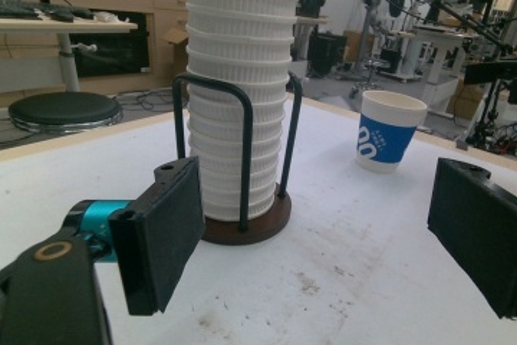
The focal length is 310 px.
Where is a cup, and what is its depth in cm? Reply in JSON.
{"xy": [392, 112], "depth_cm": 36.0}
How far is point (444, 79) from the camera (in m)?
2.793
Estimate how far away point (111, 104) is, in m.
1.099
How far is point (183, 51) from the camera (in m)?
2.431
